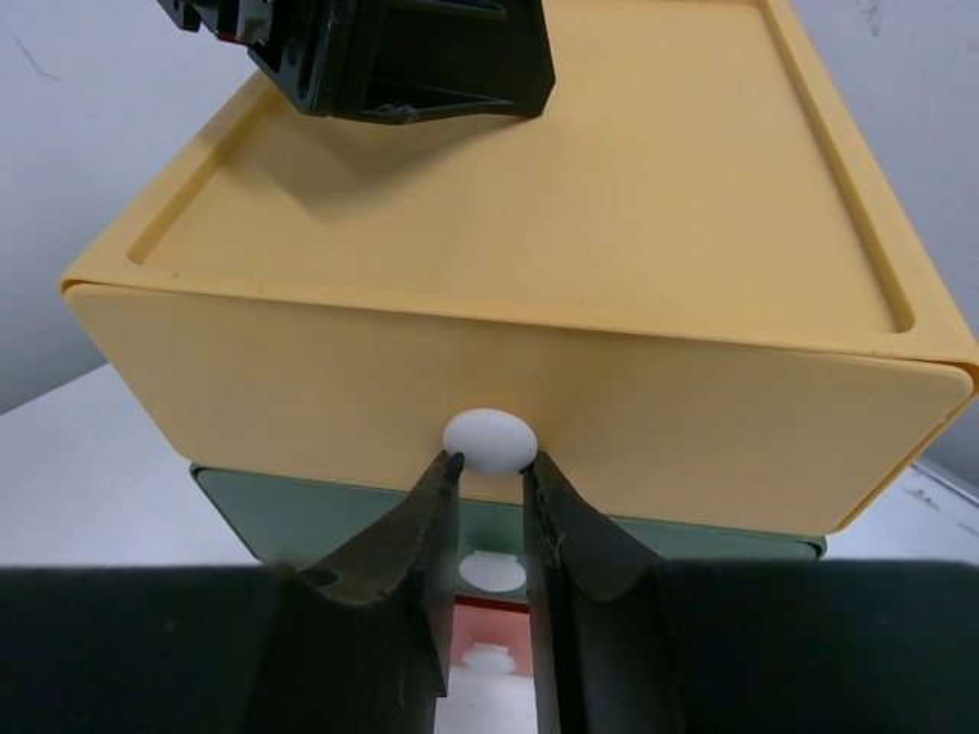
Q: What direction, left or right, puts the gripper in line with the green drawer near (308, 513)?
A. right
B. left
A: B.
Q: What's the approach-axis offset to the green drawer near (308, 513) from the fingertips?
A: 1.0 centimetres
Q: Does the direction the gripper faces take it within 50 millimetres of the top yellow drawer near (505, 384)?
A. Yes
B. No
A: A.
